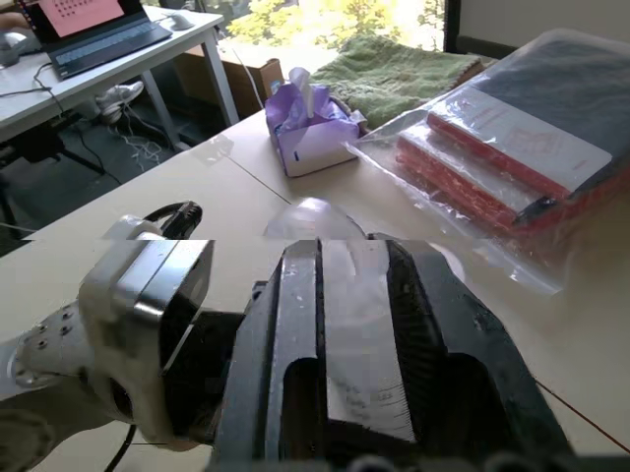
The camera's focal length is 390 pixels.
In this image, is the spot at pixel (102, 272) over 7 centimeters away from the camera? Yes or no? yes
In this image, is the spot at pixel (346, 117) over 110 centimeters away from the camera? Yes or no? no
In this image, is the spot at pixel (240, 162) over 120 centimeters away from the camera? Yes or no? no
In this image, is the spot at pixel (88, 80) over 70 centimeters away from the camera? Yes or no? yes
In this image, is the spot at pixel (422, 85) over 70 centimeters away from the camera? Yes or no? no
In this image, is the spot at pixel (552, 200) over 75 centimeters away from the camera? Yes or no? no
